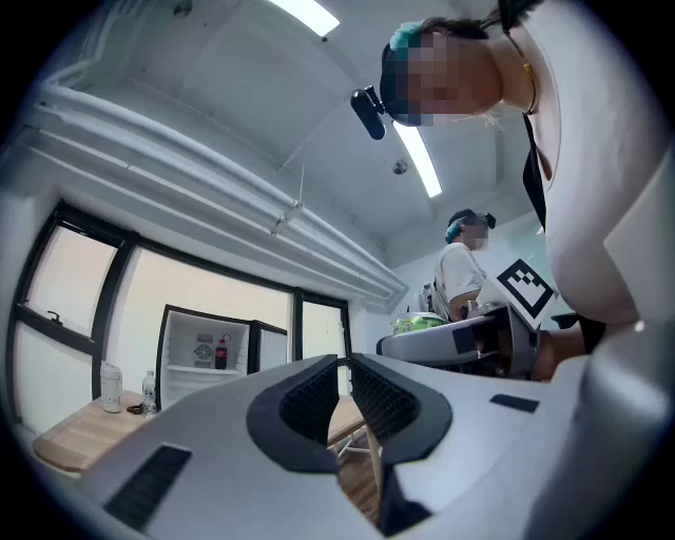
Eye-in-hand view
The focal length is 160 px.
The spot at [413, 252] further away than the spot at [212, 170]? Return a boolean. True
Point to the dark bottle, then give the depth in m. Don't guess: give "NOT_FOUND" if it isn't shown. [222, 354], 0.7 m
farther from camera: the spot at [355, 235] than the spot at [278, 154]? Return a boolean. True
